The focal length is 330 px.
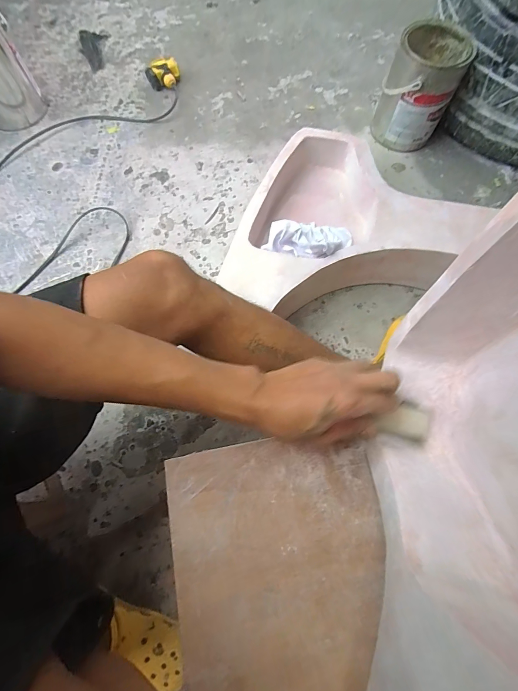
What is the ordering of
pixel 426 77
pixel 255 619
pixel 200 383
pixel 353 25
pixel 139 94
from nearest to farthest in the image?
pixel 200 383 → pixel 255 619 → pixel 426 77 → pixel 139 94 → pixel 353 25

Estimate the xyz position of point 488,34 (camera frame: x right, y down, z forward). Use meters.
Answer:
(0.500, -0.679, 0.723)

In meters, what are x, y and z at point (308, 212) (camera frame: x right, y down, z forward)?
(0.115, -0.306, 0.766)

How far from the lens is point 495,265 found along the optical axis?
24.2 cm

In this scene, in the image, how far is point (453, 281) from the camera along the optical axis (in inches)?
10.70

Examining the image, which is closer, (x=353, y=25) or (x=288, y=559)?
(x=288, y=559)

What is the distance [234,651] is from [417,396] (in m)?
0.32

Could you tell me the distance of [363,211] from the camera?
73.0cm

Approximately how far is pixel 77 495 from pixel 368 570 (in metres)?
0.53

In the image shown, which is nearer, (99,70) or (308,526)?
(308,526)

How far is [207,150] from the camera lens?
89.3cm

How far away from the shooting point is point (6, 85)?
85.9 cm

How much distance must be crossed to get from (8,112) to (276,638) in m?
1.32

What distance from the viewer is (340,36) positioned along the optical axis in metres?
1.06

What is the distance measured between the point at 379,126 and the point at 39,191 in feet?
2.97

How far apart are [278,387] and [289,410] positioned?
0.088ft

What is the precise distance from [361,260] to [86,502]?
692 mm

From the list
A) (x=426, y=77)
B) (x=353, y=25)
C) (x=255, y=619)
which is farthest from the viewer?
(x=353, y=25)

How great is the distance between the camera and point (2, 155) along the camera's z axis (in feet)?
2.87

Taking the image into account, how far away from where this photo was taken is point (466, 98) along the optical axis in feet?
2.64

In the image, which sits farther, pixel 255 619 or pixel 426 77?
pixel 426 77

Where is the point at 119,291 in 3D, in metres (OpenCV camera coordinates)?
(-0.157, -0.060, 0.372)

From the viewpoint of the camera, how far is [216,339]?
43.9 cm
